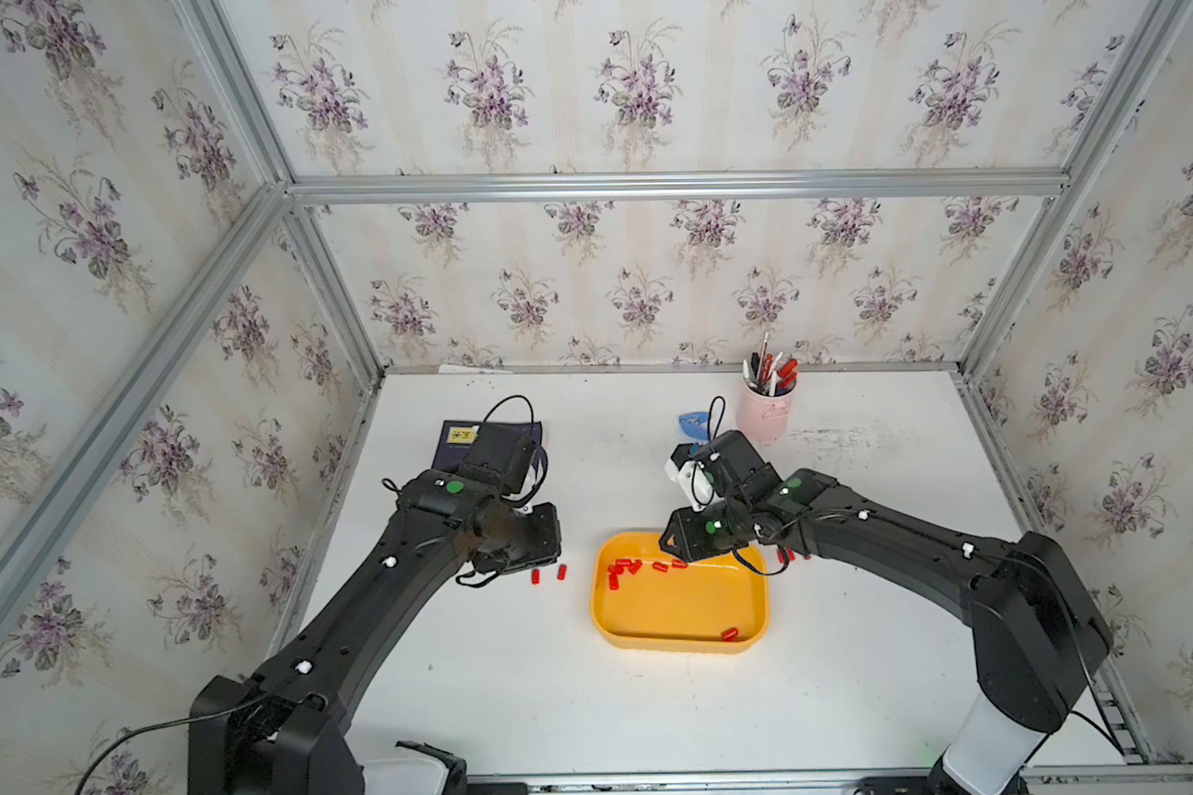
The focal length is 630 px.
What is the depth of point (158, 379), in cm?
68.4
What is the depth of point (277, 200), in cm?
90.8
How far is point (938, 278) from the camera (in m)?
1.130
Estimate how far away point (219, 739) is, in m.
0.399
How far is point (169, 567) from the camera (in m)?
0.757
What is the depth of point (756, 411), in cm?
105.7
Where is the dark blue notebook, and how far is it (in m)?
(456, 436), 1.096 m
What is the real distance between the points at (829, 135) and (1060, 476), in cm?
66.9
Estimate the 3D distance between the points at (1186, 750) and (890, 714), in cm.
36.4
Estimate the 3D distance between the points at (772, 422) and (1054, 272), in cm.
52.4
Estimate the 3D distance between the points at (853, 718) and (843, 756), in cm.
5.8
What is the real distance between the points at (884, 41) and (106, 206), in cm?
95.7
